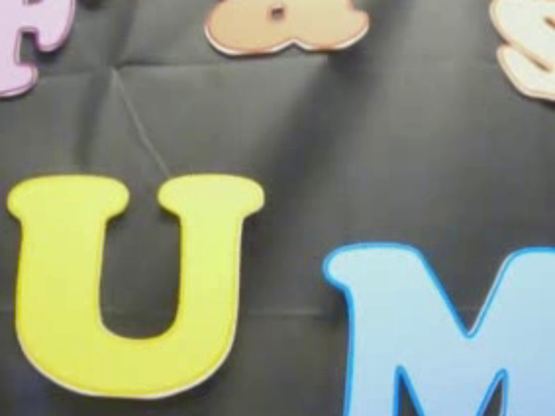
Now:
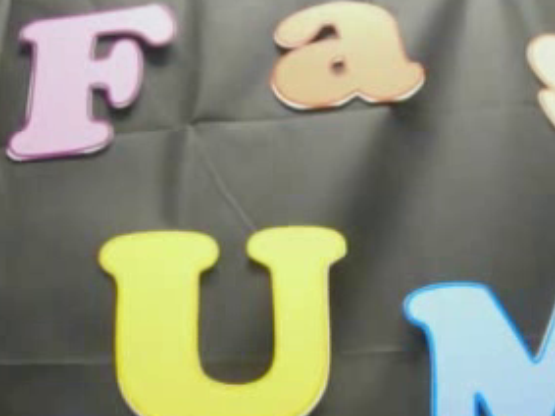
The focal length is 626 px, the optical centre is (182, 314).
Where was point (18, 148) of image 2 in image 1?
out of view
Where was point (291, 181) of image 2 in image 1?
[215, 129]
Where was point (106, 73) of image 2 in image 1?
[38, 17]
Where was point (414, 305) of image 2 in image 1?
[335, 265]
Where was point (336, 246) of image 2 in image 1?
[253, 197]
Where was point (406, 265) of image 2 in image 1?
[332, 224]
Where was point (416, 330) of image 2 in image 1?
[336, 293]
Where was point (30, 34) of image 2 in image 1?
out of view
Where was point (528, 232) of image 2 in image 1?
[473, 196]
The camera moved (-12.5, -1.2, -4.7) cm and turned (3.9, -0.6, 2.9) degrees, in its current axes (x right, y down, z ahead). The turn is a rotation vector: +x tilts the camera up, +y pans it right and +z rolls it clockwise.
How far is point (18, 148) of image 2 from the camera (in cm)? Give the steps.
Same point in image 1: out of view, so can't triangulate
Depth ≈ 102.5 cm
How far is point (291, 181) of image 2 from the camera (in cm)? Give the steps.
Same point in image 1: (215, 129)
Lens distortion: too large to triangulate
Depth ≈ 93.5 cm
